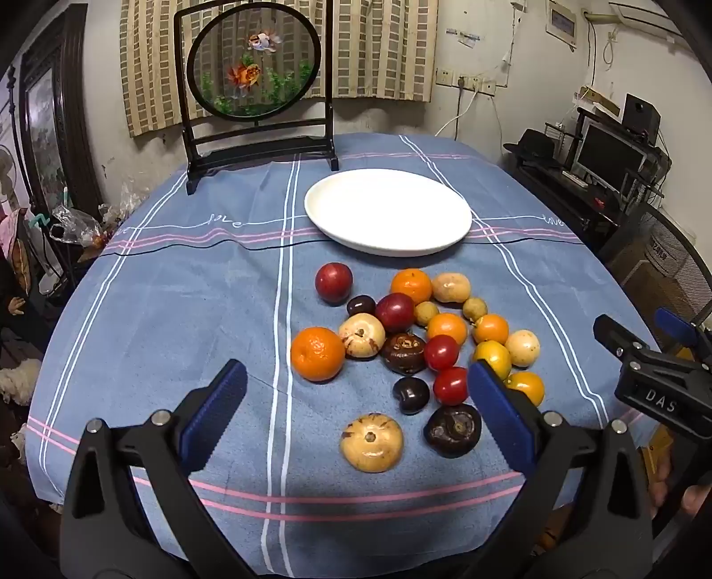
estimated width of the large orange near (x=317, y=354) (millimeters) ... 45
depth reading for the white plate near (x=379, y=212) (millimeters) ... 427
